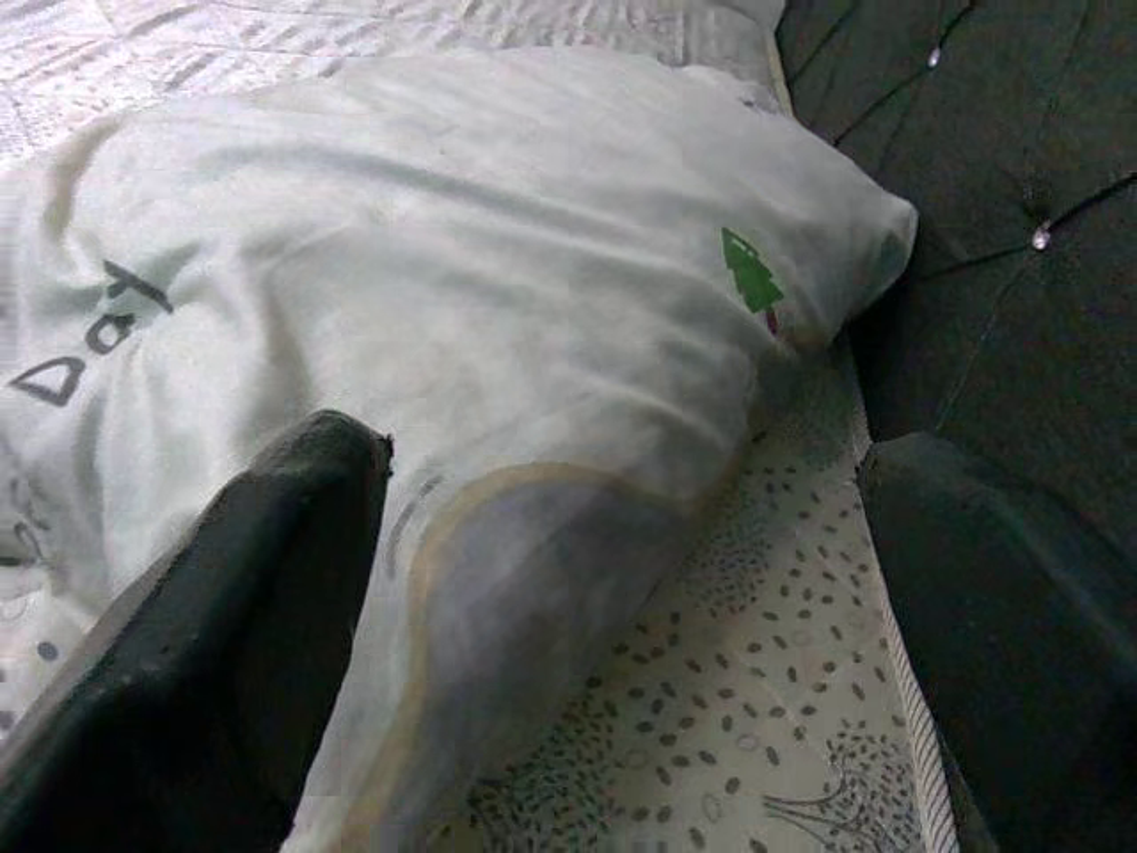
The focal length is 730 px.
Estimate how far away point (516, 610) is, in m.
0.208
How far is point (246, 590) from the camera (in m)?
0.062
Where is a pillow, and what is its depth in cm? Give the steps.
Pixel: (562, 267)
Edge pixels: (101, 123), (660, 578)
Apparent span = √((660 - 101)² + (578 - 123)²) = 721 px
Physical span ≈ 30.4 cm
Depth = focal length × physical span / apparent span = 730 × 30.4 / 721 = 30.8 cm
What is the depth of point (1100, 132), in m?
0.375
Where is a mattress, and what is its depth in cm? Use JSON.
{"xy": [755, 718], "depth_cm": 34.4}
